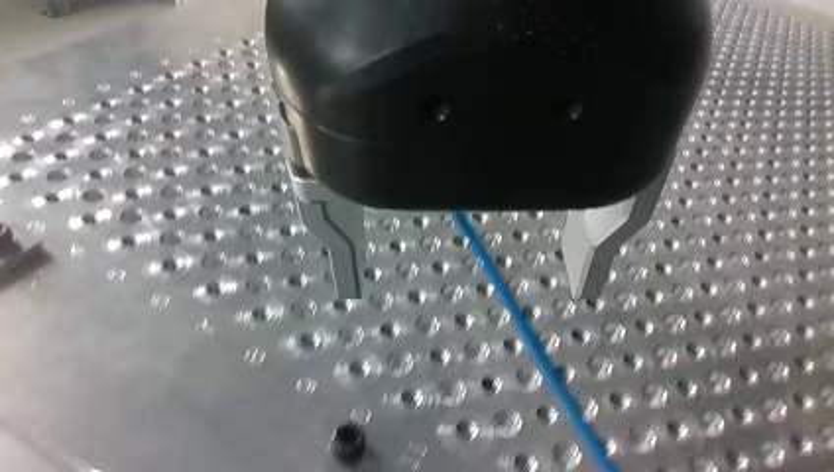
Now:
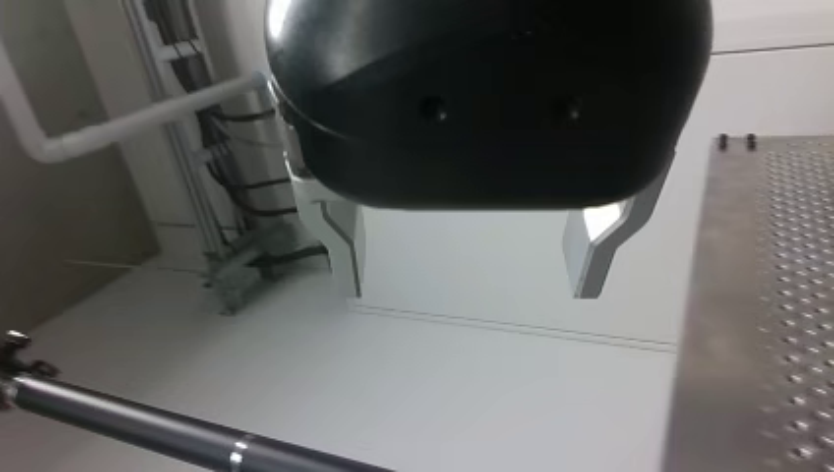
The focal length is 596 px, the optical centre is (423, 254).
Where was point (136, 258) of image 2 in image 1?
out of view
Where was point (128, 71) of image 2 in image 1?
out of view
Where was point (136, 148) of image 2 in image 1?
out of view
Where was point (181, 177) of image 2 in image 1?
out of view
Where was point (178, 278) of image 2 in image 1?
out of view
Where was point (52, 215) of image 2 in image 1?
out of view
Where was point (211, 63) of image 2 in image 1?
out of view
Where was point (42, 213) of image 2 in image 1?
out of view
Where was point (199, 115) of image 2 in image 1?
out of view
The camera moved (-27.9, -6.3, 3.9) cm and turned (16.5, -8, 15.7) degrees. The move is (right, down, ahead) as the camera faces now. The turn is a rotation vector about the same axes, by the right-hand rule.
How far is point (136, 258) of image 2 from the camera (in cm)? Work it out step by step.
Same point in image 1: out of view, so can't triangulate
Depth ≈ 244.3 cm
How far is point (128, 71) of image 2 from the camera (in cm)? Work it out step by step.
Same point in image 1: out of view, so can't triangulate
Depth ≈ 216.0 cm
